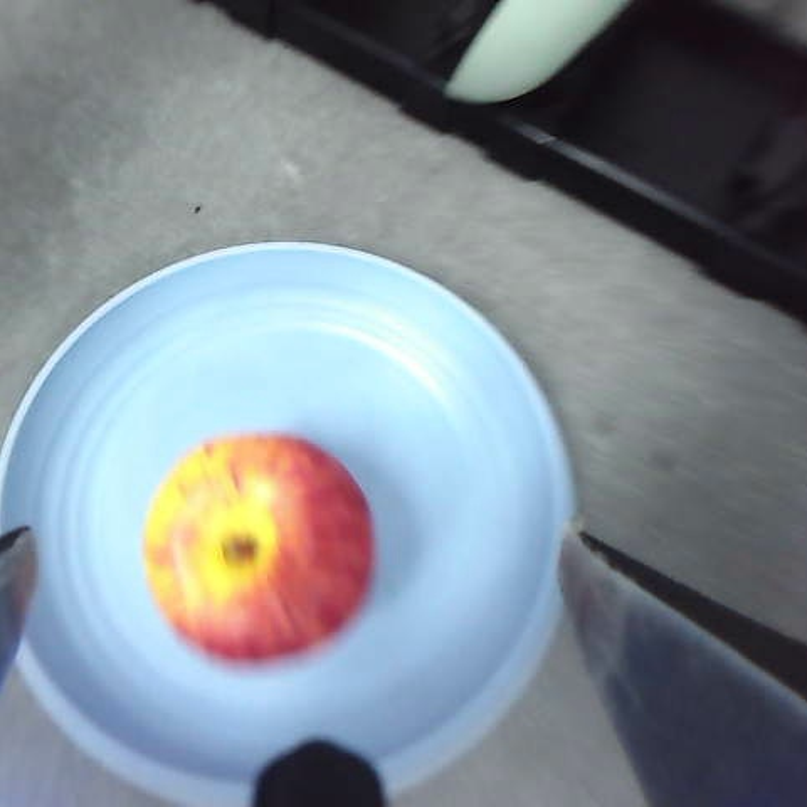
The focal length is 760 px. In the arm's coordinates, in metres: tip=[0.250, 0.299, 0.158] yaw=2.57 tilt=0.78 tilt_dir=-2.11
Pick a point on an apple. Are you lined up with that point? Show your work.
Apple: pixel (258, 545)
Spot straight below the gripper: (310, 615)
Offset right in the picture ≈ -0.015 m
Offset up in the picture ≈ 0.018 m
Picture right, in the arm's axes = (cos(yaw), sin(yaw)) = (cos(2.57), sin(2.57)) = (-0.841, 0.541)
Picture up, in the arm's axes = (-sin(yaw), cos(yaw)) = (-0.541, -0.841)
Move = offset right · picture right + offset up · picture up = -0.015 · (-0.841, 0.541) + 0.018 · (-0.541, -0.841) = (0.003, -0.023) m
Target = tip + move = (0.250, 0.299) + (0.003, -0.023) = (0.253, 0.276) m
Length of the move = √(0.003² + (-0.023)²) = 0.023 m
Lined up (within 0.02 m)? 0.023 ≥ 0.02, so no
